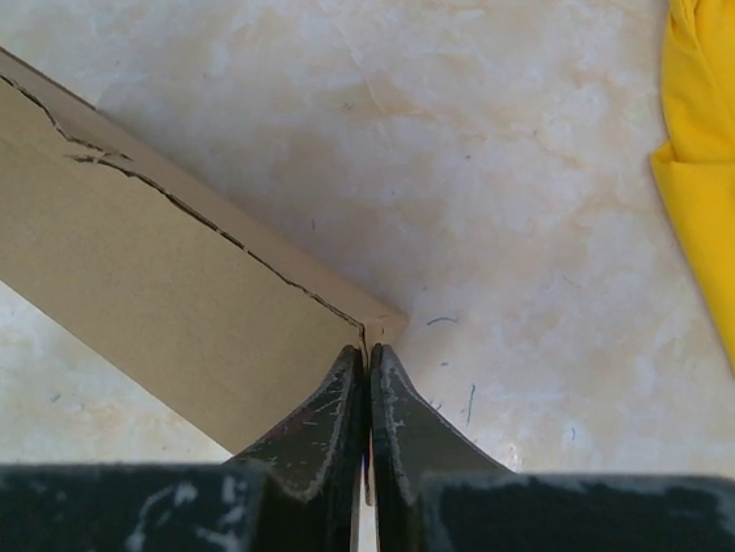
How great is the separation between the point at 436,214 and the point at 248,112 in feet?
0.476

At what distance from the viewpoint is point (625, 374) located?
350 millimetres

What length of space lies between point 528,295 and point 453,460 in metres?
0.297

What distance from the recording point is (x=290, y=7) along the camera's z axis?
39.0cm

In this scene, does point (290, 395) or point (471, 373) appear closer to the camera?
point (290, 395)

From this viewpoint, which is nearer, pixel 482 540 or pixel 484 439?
pixel 482 540

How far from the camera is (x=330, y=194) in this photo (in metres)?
0.375

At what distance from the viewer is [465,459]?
0.078m

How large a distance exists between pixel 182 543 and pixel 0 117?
0.676 ft

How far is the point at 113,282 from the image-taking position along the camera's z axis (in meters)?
0.184

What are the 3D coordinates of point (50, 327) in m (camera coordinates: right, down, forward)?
(-0.212, 0.034, 0.383)

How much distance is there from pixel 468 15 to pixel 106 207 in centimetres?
29.1

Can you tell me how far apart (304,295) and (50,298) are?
0.283 feet

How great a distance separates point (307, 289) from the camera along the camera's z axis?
17.8 cm

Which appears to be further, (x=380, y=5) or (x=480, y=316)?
(x=380, y=5)

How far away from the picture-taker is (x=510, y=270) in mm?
361

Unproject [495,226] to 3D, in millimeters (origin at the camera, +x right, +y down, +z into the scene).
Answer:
(83, -32, 365)

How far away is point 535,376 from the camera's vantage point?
1.162 ft

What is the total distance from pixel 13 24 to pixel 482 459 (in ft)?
1.536

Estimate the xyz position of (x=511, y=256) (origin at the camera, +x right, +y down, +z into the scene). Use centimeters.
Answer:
(9.3, -1.3, 36.2)

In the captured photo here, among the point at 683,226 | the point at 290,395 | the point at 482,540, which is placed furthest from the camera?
the point at 683,226

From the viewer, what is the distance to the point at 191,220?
7.05 inches

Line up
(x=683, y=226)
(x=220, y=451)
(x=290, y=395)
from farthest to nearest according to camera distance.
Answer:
(x=220, y=451), (x=683, y=226), (x=290, y=395)
